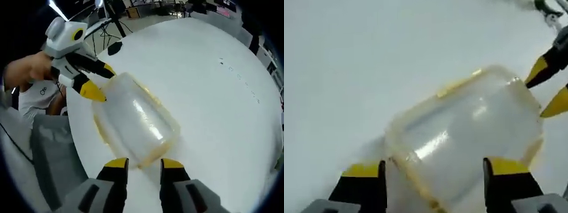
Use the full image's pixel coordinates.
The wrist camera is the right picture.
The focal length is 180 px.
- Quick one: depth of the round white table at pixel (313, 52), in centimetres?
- It's about 20.5 cm away.
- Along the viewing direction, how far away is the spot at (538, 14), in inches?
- Roughly 24.2 in from the viewpoint.
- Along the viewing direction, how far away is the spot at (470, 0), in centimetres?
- It's about 41.0 cm away.
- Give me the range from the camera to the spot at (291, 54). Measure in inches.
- Approximately 7.5 in.
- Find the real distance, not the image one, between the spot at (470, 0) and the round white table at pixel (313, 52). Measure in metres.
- That's roughly 0.409 m.
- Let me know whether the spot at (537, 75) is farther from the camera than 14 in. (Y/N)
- N
